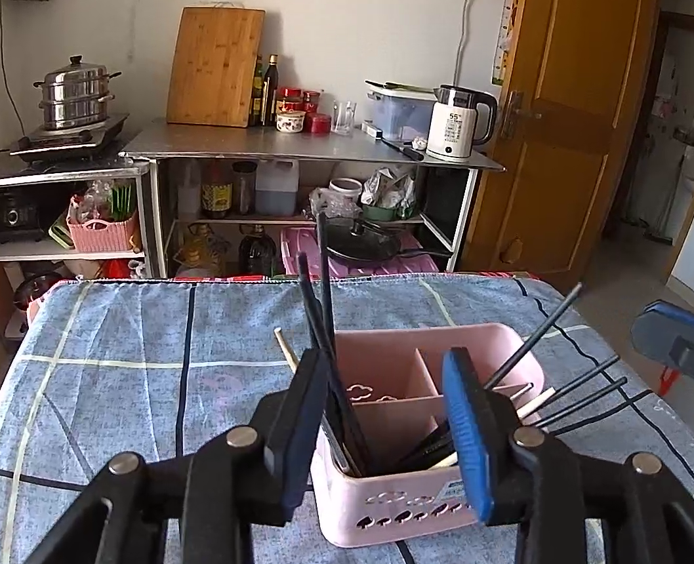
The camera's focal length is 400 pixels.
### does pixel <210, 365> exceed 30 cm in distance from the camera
yes

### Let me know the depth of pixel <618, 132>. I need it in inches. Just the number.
56.2

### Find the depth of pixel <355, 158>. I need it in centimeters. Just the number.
113.8

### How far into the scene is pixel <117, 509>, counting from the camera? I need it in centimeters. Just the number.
5.9

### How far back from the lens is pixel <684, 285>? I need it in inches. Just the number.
84.1

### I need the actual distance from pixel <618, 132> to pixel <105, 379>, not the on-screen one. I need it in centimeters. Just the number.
197.6

